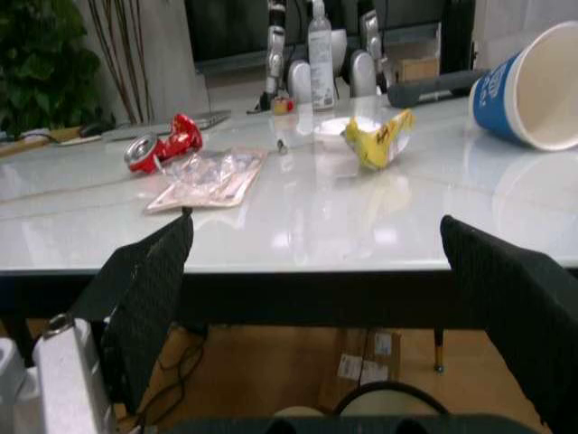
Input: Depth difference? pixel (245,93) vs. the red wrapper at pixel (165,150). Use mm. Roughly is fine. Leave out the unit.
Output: 2110
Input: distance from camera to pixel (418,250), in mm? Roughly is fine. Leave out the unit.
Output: 181
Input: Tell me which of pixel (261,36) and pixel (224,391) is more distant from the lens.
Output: pixel (261,36)
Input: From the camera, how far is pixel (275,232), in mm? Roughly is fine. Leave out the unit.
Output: 226
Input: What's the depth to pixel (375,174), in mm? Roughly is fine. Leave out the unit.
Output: 302
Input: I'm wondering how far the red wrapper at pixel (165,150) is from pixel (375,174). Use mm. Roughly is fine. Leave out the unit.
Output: 314
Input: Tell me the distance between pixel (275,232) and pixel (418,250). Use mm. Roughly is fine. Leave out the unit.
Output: 101
